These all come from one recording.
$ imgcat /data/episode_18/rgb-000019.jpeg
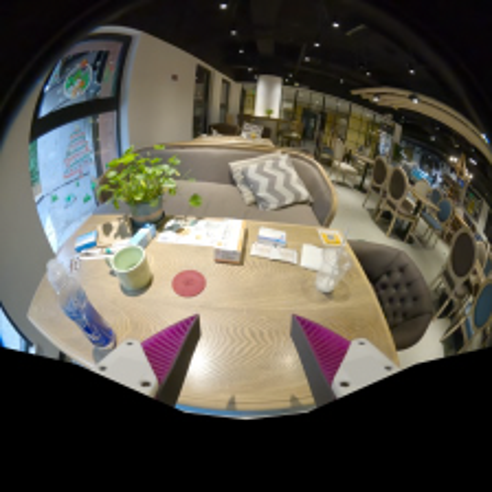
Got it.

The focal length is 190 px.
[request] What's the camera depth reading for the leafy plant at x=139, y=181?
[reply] I'd estimate 52.2 centimeters.
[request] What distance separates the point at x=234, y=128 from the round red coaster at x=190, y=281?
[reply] 379.6 centimeters
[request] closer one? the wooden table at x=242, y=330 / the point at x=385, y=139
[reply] Looks like the wooden table at x=242, y=330.
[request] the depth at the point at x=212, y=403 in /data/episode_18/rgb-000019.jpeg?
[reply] Its depth is about 25.6 centimeters.
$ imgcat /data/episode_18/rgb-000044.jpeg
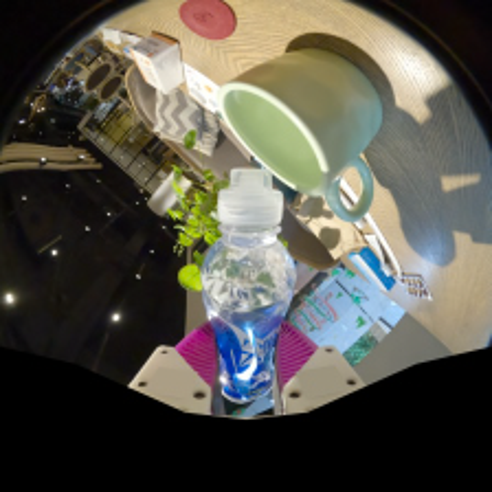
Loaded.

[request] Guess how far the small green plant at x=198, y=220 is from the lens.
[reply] The depth is 35.2 centimeters.
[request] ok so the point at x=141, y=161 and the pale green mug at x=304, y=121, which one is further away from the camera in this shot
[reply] The point at x=141, y=161.
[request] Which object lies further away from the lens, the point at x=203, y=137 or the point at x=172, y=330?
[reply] Farther: the point at x=172, y=330
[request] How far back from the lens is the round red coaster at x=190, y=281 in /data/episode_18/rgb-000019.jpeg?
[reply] The depth is 48.4 centimeters.
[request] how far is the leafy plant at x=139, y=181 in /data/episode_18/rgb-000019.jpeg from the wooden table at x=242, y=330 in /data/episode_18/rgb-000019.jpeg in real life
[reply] Estimated: 53.3 centimeters.
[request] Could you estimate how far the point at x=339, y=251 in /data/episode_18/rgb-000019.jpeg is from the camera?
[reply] 46.7 centimeters, roughly.
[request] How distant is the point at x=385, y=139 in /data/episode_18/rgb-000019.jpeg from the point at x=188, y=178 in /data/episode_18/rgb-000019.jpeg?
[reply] My estimate is 673.6 centimeters.
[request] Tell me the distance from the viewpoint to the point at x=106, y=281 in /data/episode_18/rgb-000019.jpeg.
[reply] Close to 43.6 centimeters.
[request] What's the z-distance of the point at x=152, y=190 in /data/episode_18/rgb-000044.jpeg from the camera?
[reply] About 554.0 centimeters.
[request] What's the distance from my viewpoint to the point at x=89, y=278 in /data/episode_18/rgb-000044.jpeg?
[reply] 222.0 centimeters from the camera.
